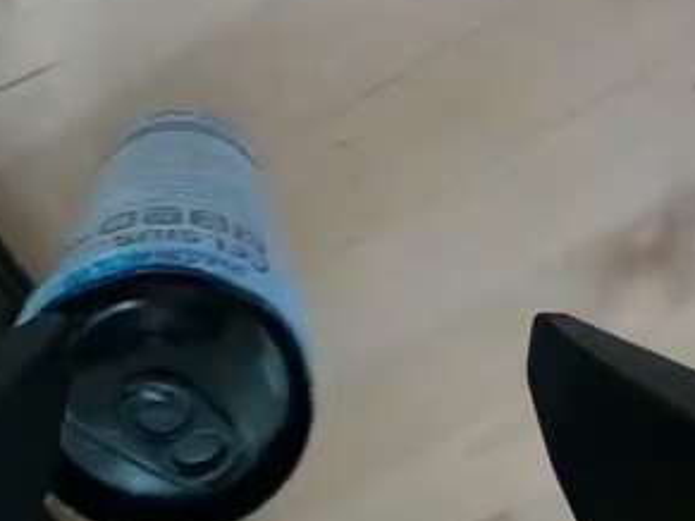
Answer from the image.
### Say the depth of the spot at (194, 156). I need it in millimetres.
Close to 198mm.

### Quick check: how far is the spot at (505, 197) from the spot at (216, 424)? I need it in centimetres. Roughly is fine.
Just about 19cm.

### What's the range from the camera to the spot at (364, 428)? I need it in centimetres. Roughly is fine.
Close to 32cm.

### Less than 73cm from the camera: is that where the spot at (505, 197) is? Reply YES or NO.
YES

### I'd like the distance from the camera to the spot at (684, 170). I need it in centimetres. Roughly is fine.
31cm, roughly.

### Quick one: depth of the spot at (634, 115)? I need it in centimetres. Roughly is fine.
That's 30cm.

